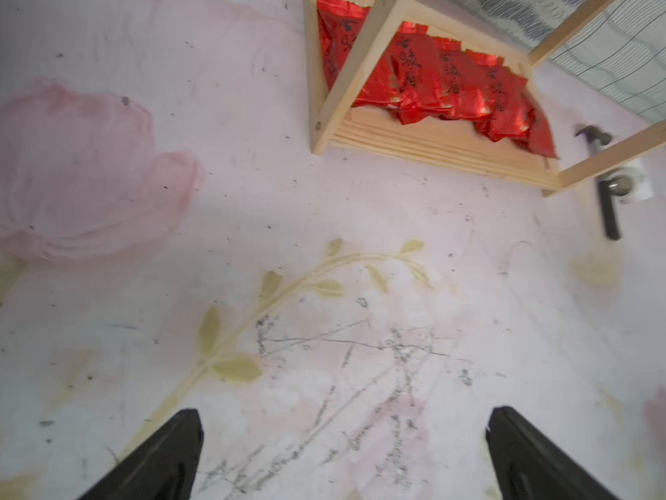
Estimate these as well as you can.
The planar move that aligns the end effector with the red tea bag seen at (415, 58) is 6 cm to the right and 11 cm up.
The red tea bag seen at (415, 58) lies ahead of the gripper tips, along the gripper axis, by 23 cm.
Going by the hand-eye camera, the hand must shift toward the red pouch seen at (343, 15) up.
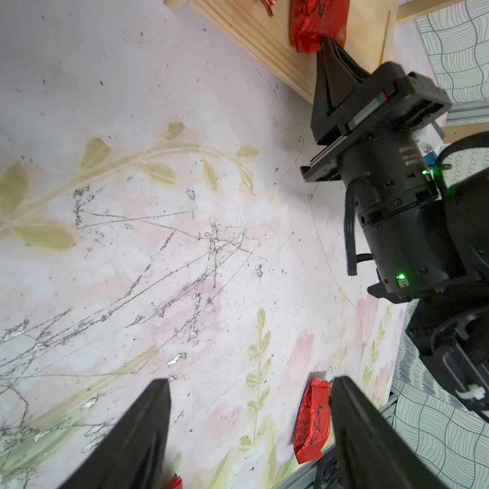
The planar move that aligns the end effector with the red tea bag seen at (311, 435) is 8 cm to the right and 30 cm down.
The red tea bag seen at (311, 435) lies ahead of the gripper tips, along the gripper axis, by 15 cm.
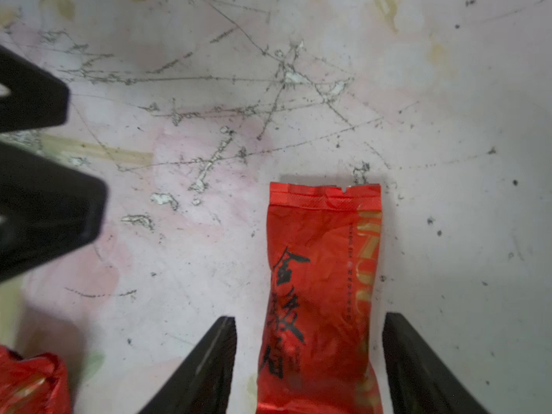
The planar move that aligns the end effector with the red pouch seen at (316, 374) is 0 cm to the right and 2 cm down.
